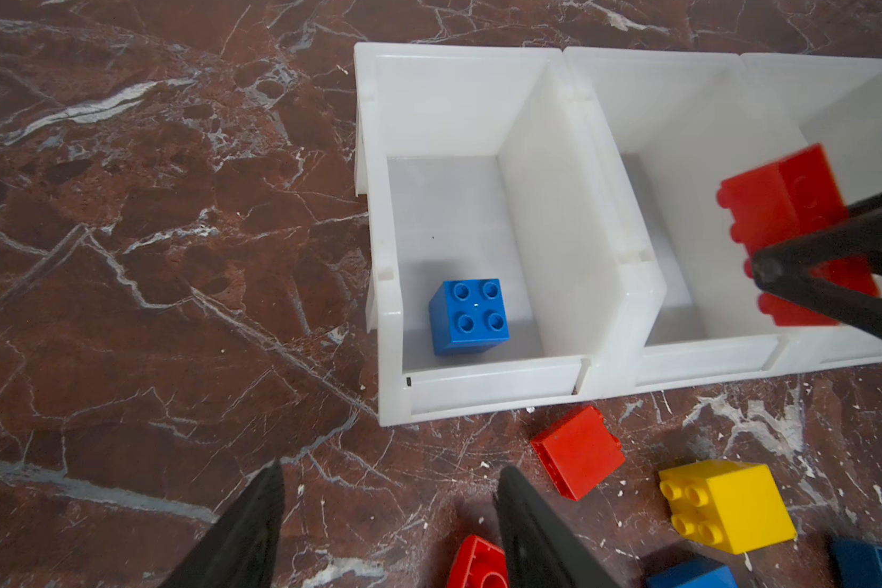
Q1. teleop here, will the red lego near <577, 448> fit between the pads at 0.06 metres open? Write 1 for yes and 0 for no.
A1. 1

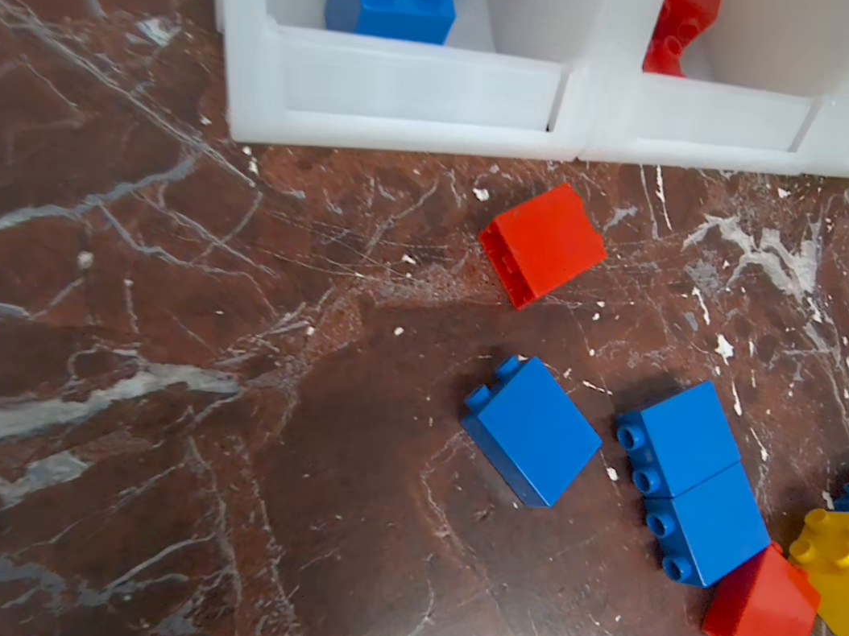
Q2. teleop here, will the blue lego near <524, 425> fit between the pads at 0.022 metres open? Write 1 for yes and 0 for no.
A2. 0

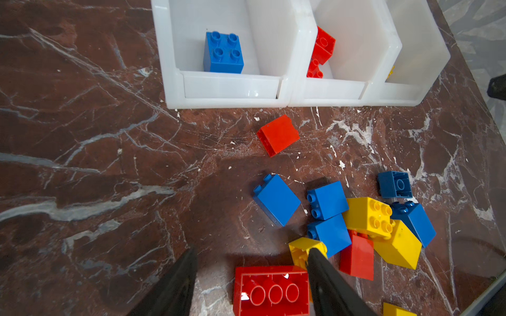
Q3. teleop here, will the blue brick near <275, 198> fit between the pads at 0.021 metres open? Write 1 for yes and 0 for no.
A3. 0

